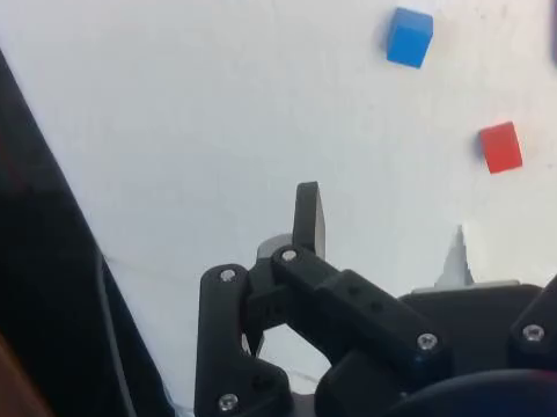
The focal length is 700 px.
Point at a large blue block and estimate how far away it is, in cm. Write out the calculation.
Position in the image: (409, 35)
Opposite edges: (403, 64), (416, 11)
Span in the image = √((416 − 403)² + (64 − 11)²) = 55 px
Actual span ≈ 4.0 cm
Distance from the camera = focal length × actual span / span in the image = 700 × 4.0 / 55 = 50.9 cm
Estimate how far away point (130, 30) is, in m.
0.560
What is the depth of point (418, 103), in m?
0.597
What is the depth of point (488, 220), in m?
0.686
